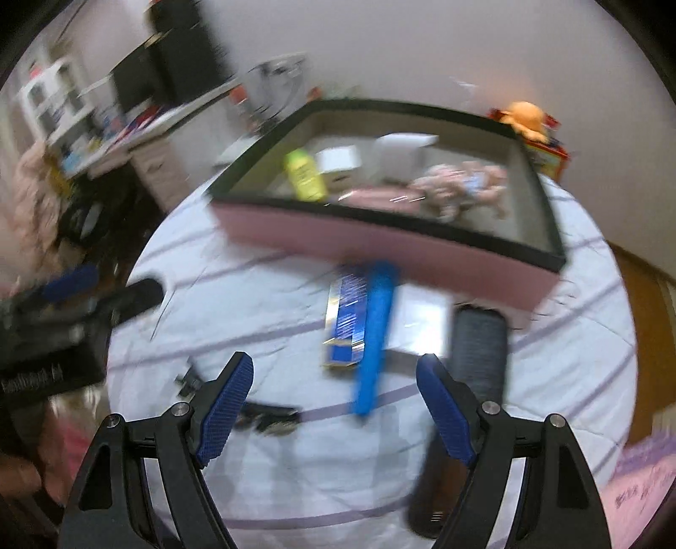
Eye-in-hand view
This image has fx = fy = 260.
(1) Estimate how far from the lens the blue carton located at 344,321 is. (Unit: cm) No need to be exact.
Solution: 16 cm
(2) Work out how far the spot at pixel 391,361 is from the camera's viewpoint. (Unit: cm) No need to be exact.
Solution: 16 cm
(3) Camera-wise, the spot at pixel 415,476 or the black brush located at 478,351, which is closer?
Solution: the spot at pixel 415,476
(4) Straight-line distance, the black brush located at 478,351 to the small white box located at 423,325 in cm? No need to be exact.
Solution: 4 cm
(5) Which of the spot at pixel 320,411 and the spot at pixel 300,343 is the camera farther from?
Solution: the spot at pixel 300,343
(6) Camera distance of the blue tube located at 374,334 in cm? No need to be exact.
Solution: 15 cm
